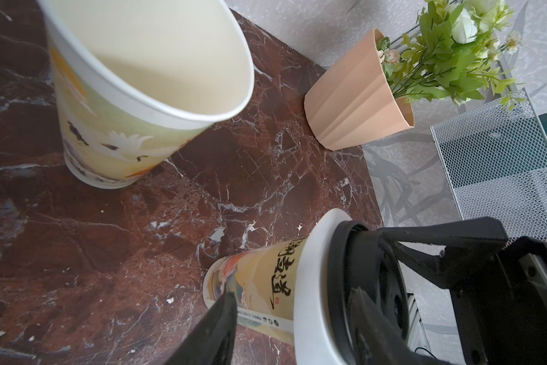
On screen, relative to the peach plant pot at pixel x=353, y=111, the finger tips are lower.
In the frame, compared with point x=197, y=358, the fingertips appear higher.
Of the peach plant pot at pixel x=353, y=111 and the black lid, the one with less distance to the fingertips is the black lid.
